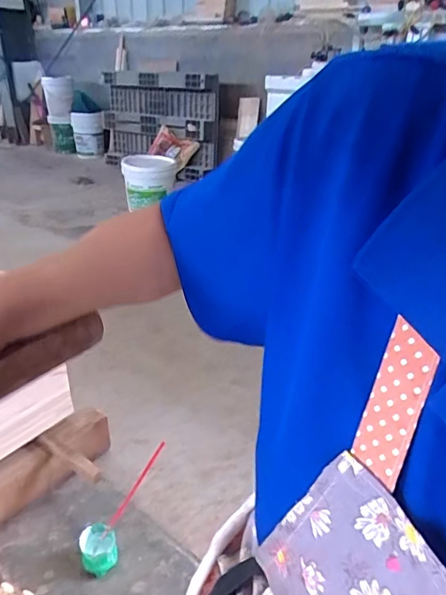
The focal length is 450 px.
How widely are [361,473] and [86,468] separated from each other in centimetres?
77.5

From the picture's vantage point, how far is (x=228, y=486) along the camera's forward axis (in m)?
0.98

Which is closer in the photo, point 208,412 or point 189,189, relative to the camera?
point 189,189

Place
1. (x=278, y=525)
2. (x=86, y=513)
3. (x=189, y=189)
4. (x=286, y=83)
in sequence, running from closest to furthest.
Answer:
1. (x=278, y=525)
2. (x=189, y=189)
3. (x=86, y=513)
4. (x=286, y=83)

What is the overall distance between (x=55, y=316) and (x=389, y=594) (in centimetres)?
27.5

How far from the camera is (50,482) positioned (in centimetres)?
95.0

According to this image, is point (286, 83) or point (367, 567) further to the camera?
point (286, 83)

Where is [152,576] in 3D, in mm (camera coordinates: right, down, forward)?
(-127, 502, 813)

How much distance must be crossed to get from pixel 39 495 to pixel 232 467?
1.368ft

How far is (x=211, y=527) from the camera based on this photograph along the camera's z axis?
896 mm

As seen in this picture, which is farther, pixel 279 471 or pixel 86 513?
pixel 86 513

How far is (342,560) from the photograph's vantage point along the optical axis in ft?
0.70

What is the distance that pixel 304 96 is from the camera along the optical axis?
250 millimetres

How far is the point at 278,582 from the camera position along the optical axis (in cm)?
24.1

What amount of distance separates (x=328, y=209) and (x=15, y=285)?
0.22 metres

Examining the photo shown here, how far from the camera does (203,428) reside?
3.845ft

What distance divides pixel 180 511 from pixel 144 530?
8.0 centimetres

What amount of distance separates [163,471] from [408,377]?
94.3 cm

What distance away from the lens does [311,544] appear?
0.728ft

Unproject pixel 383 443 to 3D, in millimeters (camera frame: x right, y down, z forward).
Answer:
(73, 66, 205)

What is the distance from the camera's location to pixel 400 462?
0.650 feet

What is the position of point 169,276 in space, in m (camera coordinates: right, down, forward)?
(-0.050, -0.019, 0.421)

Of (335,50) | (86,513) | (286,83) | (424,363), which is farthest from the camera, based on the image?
(335,50)
